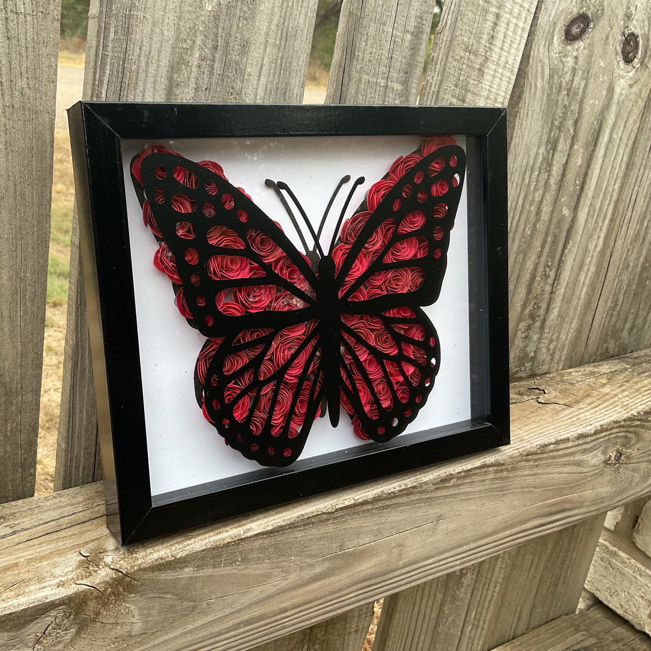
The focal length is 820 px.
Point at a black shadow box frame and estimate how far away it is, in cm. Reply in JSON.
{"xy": [124, 323], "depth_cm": 43.0}
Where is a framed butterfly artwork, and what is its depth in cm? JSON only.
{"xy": [287, 299], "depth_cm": 47.8}
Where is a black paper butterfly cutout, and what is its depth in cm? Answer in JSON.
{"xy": [305, 298], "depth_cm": 48.0}
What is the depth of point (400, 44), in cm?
53.6
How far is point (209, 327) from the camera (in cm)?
45.7
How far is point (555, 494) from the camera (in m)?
0.64
